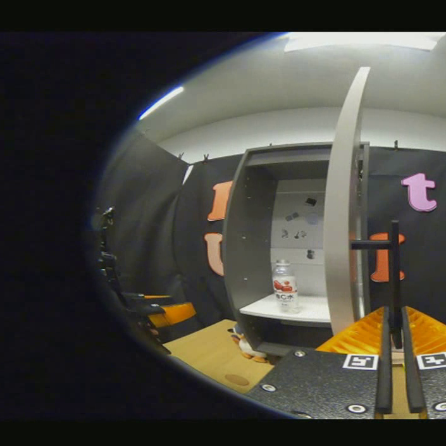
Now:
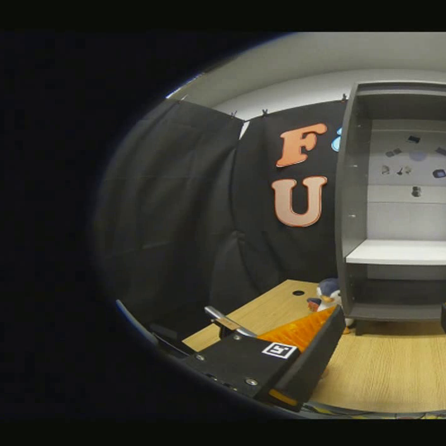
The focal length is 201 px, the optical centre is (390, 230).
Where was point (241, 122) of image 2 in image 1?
[186, 165]
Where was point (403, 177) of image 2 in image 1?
[299, 240]
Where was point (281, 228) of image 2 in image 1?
[214, 276]
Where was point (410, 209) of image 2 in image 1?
[306, 270]
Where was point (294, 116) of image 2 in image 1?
[226, 170]
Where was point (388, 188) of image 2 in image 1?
[287, 250]
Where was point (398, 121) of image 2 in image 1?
[299, 185]
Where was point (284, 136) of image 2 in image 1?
[216, 188]
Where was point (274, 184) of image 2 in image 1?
[206, 236]
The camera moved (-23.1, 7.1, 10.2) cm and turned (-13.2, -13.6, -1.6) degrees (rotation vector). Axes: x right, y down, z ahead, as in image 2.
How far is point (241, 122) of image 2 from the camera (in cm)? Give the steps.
Same point in image 1: (186, 165)
Lens distortion: too large to triangulate
Depth by eye ≈ 80.0 cm
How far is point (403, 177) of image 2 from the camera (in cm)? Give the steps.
Same point in image 1: (299, 240)
Lens distortion: too large to triangulate
Depth by eye ≈ 73.0 cm
